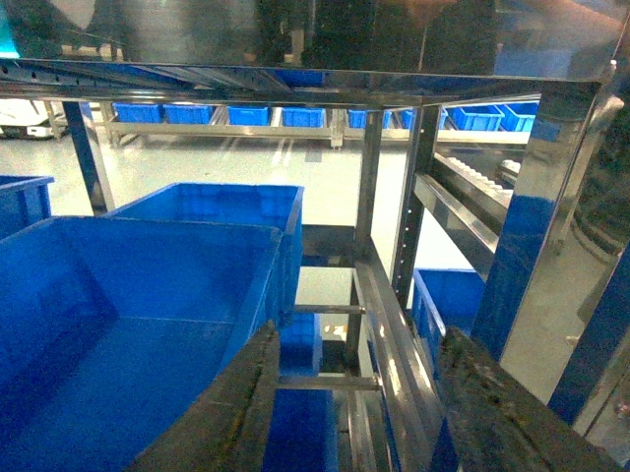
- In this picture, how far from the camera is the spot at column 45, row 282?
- The spot at column 45, row 282 sits 21.0 inches from the camera.
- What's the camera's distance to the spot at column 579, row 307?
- Along the camera's viewing axis, the spot at column 579, row 307 is 7.4 inches out.
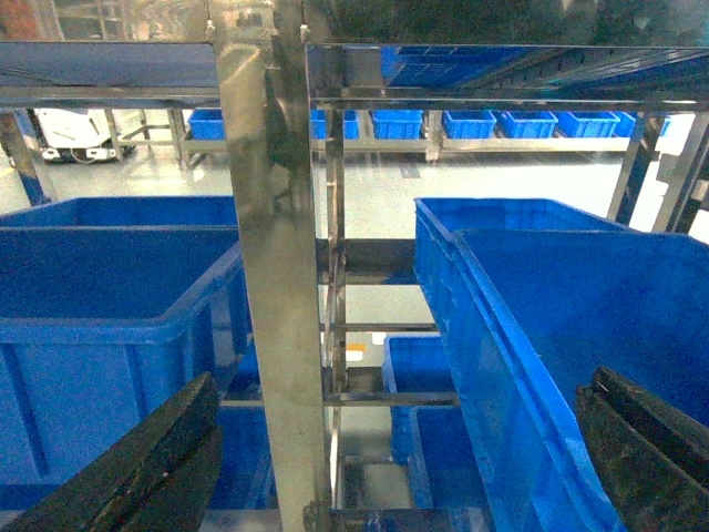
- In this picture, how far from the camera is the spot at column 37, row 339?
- The spot at column 37, row 339 sits 13.5 inches from the camera.
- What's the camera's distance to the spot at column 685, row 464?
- Along the camera's viewing axis, the spot at column 685, row 464 is 2.9 inches out.
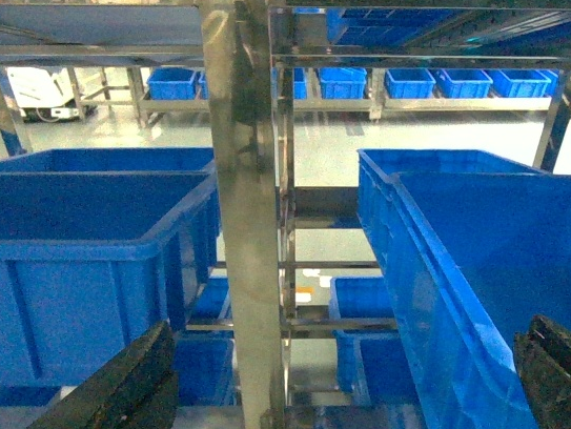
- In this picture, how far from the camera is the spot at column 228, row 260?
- The spot at column 228, row 260 sits 11.5 inches from the camera.
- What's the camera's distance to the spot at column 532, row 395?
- Along the camera's viewing axis, the spot at column 532, row 395 is 3.6 inches out.
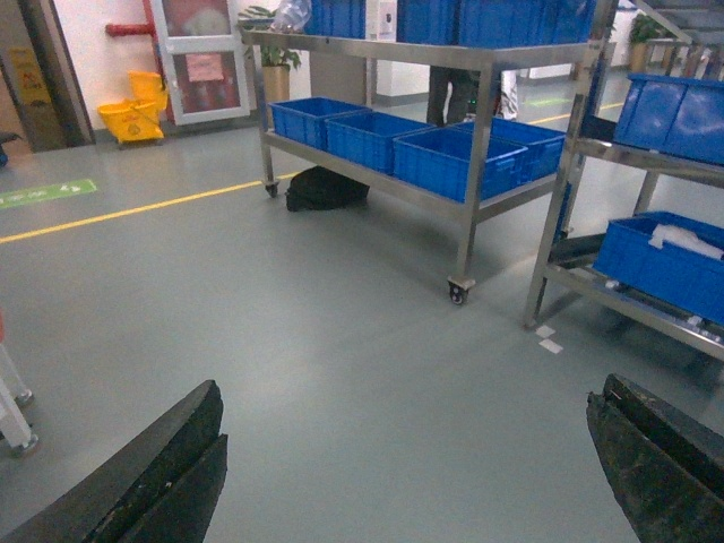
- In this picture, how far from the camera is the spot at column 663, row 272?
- The spot at column 663, row 272 sits 52.3 inches from the camera.
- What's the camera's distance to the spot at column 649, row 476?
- Along the camera's viewing axis, the spot at column 649, row 476 is 3.3 inches out.
